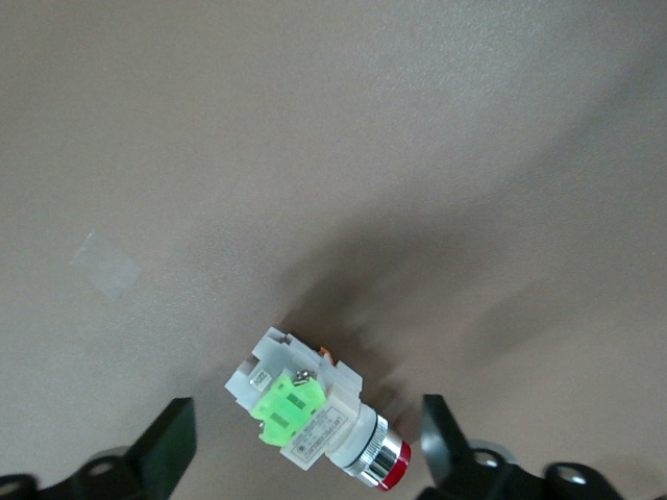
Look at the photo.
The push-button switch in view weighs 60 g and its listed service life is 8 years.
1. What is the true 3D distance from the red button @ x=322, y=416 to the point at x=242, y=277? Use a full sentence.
The distance separating the red button @ x=322, y=416 and the point at x=242, y=277 is roughly 2.7 inches.
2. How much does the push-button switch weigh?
60 g
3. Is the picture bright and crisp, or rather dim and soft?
Rather dim and soft
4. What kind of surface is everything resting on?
It is a plain, smooth, greyish-beige surface.
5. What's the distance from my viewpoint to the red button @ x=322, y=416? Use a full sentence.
Seen from the camera, the red button @ x=322, y=416 lies at a depth of 6.4 inches.
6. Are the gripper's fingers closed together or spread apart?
The gripper's fingers are spread apart.
